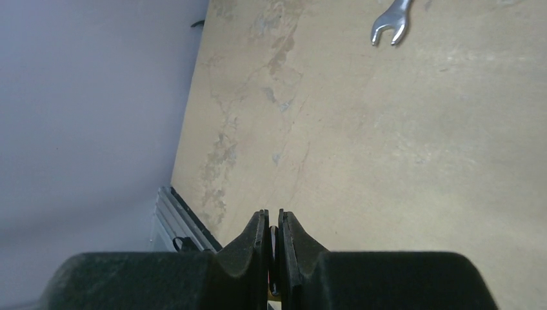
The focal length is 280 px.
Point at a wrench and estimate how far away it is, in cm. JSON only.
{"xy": [392, 19], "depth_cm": 26.0}
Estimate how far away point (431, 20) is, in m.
0.237
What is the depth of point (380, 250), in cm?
25.5
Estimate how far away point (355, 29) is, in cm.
29.6
